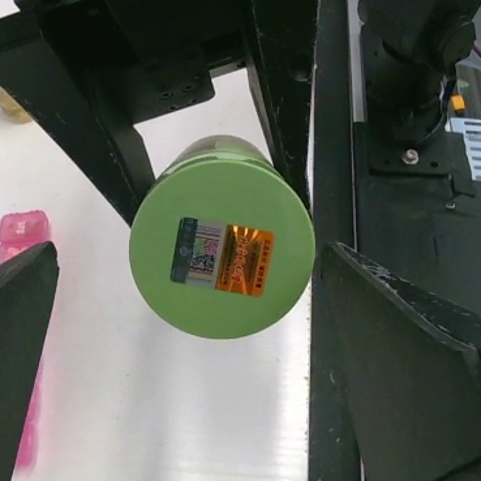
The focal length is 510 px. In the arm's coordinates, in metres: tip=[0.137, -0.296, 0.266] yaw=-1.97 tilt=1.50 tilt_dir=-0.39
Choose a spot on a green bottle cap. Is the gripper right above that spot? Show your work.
Green bottle cap: pixel (223, 236)
Going straight down, the gripper lands at: (187, 254)
Gap right in the image: about 0.011 m
Gap up in the image: about -0.002 m
Image right, in the arm's axes = (cos(yaw), sin(yaw)) = (cos(-1.97), sin(-1.97)) = (-0.389, -0.921)
Image up, in the arm's axes = (-sin(yaw), cos(yaw)) = (0.921, -0.389)
Move = gap right * image right + gap up * image up = 0.011 * (-0.389, -0.921) + (-0.002) * (0.921, -0.389) = (-0.006, -0.009) m
New position = tip + move = (0.137, -0.296) + (-0.006, -0.009) = (0.131, -0.305) m
Distance to move = sqrt((-0.006)^2 + (-0.009)^2) = 0.011 m
Lined up (within 0.02 m)? 0.011 < 0.02, so yes
